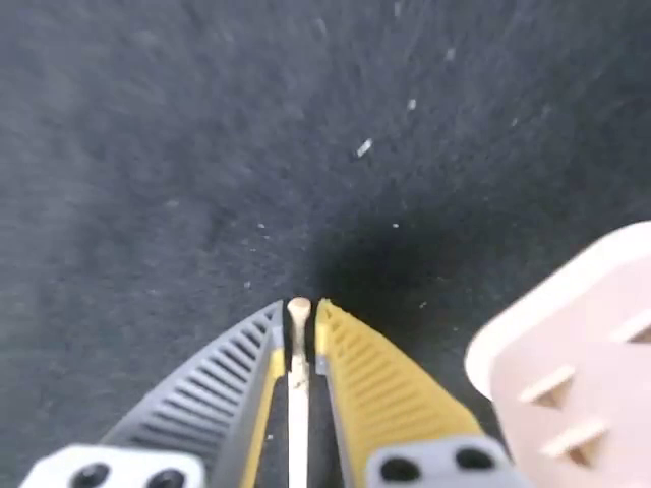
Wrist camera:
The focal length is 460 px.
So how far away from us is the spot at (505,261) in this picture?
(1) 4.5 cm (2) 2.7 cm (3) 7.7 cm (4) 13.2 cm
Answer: 4
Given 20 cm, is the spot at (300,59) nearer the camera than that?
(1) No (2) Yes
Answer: 2
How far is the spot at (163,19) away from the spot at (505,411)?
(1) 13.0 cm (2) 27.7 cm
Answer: 1
